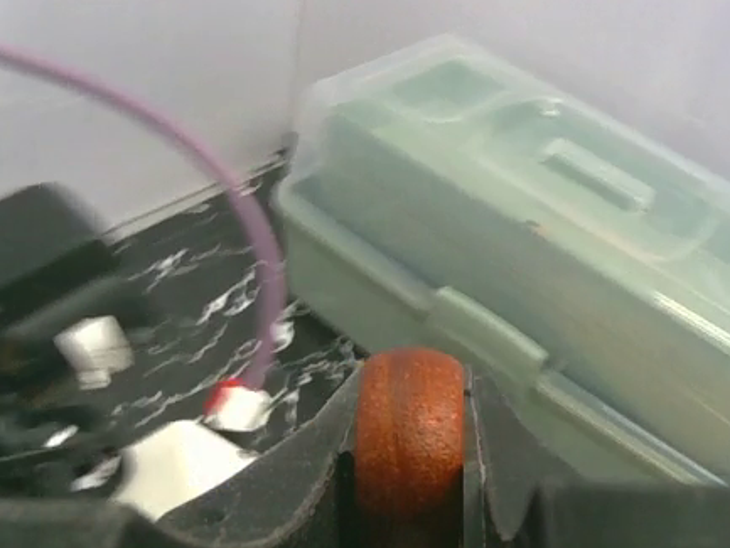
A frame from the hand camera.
The range from the camera to pixel (720, 42) is 533 millimeters.
The range from the camera to pixel (91, 144) is 687 millimeters.
From the viewpoint of this photo, pixel (334, 199) is 585 millimeters away.
The camera is separated from pixel (484, 93) by 574 millimeters.
From where the picture was taken, pixel (697, 26) is about 539 millimeters away.
Measured from the camera, the farther of pixel (191, 188) and pixel (472, 483) is pixel (191, 188).
